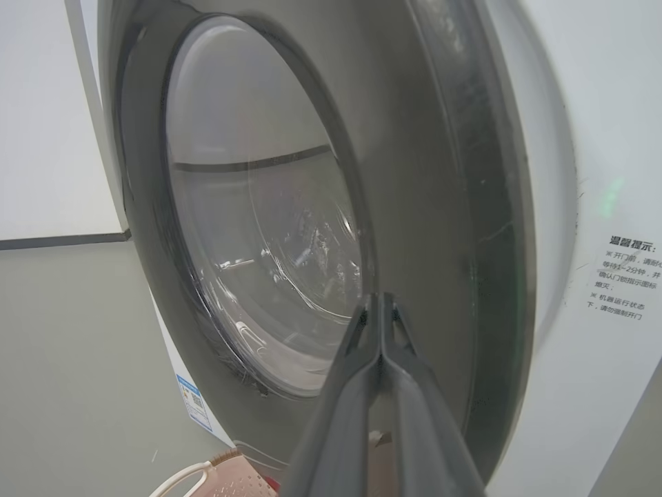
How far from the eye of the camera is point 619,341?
0.629ft

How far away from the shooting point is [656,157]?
15.9 cm

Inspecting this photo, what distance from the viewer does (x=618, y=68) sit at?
0.161 m

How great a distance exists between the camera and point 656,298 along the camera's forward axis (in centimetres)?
17.1

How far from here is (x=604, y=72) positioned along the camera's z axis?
16.6 centimetres

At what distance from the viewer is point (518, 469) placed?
270 millimetres

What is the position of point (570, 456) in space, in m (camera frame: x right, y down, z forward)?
(0.190, 0.165, 0.235)

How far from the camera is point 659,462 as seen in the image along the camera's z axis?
1.518 ft

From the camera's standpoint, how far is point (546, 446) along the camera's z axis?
0.246 meters

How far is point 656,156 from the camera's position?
159 mm
